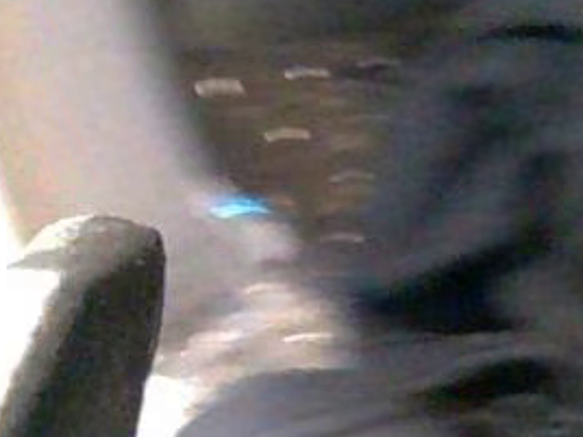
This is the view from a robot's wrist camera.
> How far off is the point at [55, 255] from whoever took this picture? Reply in plain English.
The distance between the lens and the point at [55, 255] is 3.0 in.
> dist the point at [46, 407] to the point at [55, 255]? Reply in plain English.
Measured point to point, the point at [46, 407] and the point at [55, 255] are 0.7 in apart.
> How much distance separates the camera from the point at [122, 355]? Reply in plain English.
The camera sees the point at [122, 355] at a depth of 3.2 in.
